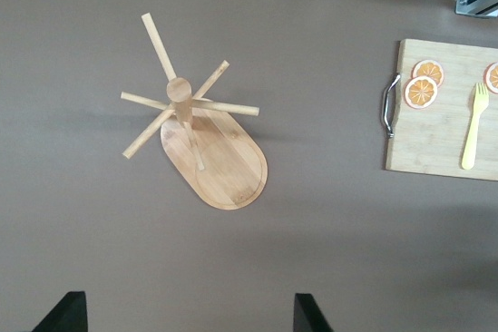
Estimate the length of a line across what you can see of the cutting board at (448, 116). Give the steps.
Real size: about 23.7 cm
Opposite edges: (442, 174), (456, 44)
Size in the image = sqrt((456 - 442)^2 + (174 - 44)^2) = 131 px
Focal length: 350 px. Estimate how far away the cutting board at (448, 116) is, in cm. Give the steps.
Distance = focal length * real size / size in the image = 350 * 23.7 / 131 = 63.3 cm
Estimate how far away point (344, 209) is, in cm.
65.6
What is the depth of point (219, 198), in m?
0.63
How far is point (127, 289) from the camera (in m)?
0.64
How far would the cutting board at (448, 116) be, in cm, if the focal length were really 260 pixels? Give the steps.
Distance = focal length * real size / size in the image = 260 * 23.7 / 131 = 47.0 cm
